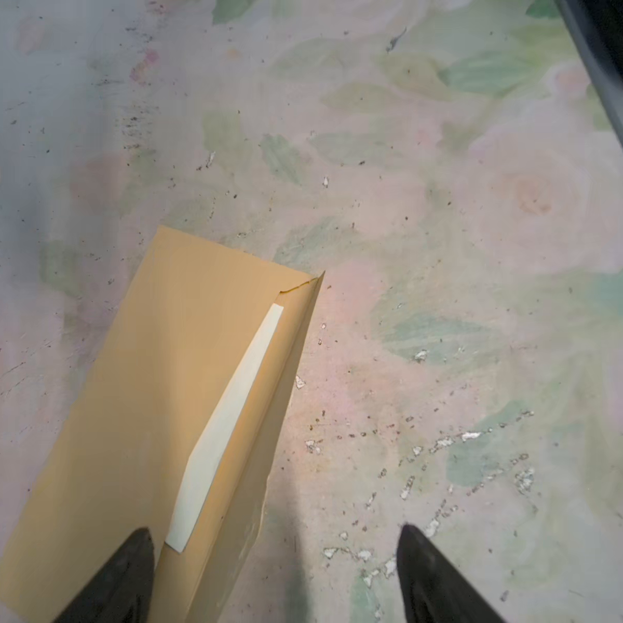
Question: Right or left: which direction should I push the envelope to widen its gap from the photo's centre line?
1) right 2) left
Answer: 2

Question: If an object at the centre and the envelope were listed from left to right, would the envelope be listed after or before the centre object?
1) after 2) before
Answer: 2

